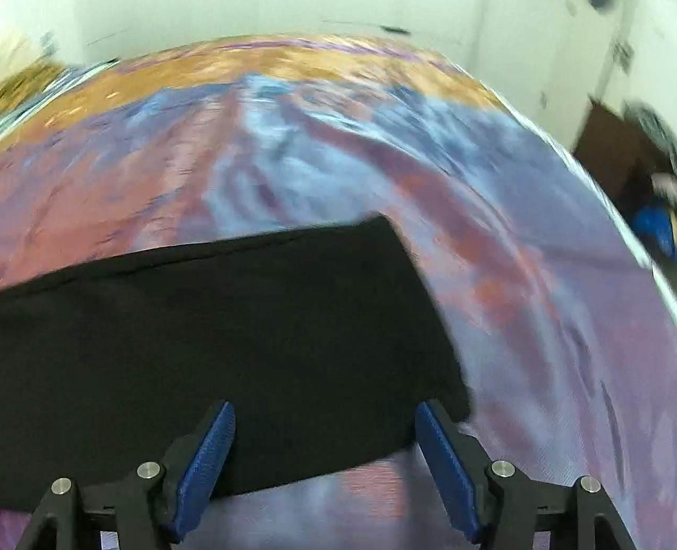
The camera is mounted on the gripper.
From the pants located at 192,337, how far is the bedspread located at 555,353 (centimeters)? -> 19.3 centimetres
Which has more distance from the camera: the spot at 196,142 or the bedspread located at 555,353? -> the spot at 196,142
What is the distance between the camera and the spot at 360,483 (centimeters)? -> 10.9 centimetres
What's the additional depth of the spot at 238,232 compared with the spot at 124,361 (centimeters)? -> 6.8 centimetres
Give me the difference in range between the spot at 168,228 and the spot at 388,404, the first being farther. Report lengths in centimeters. -> 6.9 centimetres
